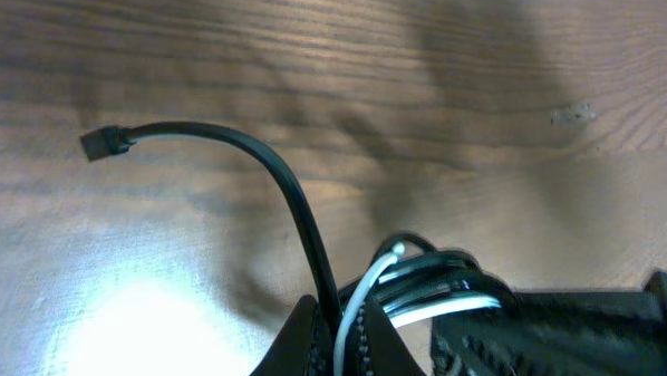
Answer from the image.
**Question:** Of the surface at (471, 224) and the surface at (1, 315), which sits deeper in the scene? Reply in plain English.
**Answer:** Of the surface at (471, 224) and the surface at (1, 315), the one farther from the camera is the surface at (471, 224).

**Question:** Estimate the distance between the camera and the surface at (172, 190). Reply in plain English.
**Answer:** From the viewpoint of this photo, the surface at (172, 190) is 17.1 cm away.

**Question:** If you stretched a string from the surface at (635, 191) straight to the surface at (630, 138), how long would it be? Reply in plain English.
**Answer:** The surface at (635, 191) and the surface at (630, 138) sit about 6.8 cm from each other.

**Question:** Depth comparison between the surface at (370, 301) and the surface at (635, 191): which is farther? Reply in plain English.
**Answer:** Between the surface at (370, 301) and the surface at (635, 191), the greater distance from the camera belongs to the surface at (635, 191).

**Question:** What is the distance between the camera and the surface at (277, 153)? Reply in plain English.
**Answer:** The camera sees the surface at (277, 153) at a depth of 19.6 cm.

